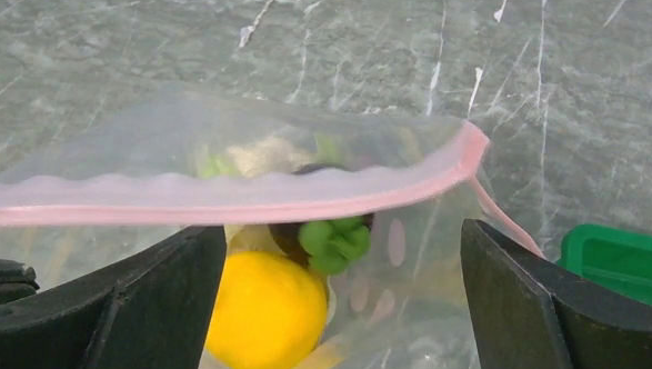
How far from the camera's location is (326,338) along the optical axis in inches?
14.74

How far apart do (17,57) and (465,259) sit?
1.620 ft

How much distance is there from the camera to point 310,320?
291mm

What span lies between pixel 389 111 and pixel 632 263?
23.4 centimetres

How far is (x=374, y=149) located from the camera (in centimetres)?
42.2

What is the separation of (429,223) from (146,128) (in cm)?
26.3

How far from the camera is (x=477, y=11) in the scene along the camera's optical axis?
47.3 centimetres

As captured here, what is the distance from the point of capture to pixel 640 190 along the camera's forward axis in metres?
0.403

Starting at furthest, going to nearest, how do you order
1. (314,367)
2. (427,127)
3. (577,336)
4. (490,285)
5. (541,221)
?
(427,127), (541,221), (314,367), (490,285), (577,336)

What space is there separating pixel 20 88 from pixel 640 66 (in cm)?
59.1

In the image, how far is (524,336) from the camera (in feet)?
0.296

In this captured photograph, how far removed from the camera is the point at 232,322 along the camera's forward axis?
0.920 ft

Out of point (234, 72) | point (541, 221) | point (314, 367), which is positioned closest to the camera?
point (314, 367)

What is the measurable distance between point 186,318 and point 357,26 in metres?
0.404

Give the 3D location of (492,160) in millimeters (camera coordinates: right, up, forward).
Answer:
(148, 21, 418)

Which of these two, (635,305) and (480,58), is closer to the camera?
(635,305)

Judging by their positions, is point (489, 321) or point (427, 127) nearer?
point (489, 321)

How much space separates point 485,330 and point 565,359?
0.047 metres

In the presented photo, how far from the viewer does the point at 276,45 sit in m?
0.467

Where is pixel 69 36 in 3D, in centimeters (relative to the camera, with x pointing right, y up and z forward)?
(-24.8, 14.4, 47.9)

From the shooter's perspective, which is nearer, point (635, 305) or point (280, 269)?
point (635, 305)

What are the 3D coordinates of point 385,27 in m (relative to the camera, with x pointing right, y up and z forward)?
(0.060, 0.156, 0.469)

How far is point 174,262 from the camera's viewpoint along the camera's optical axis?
11.3 cm
